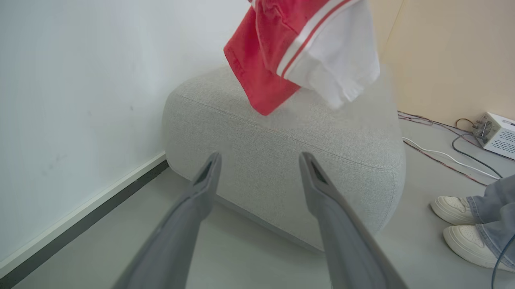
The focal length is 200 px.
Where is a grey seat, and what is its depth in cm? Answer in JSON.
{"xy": [349, 135], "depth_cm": 34.9}
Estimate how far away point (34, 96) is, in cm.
30.5
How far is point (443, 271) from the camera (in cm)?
47.6
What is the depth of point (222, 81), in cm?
45.8
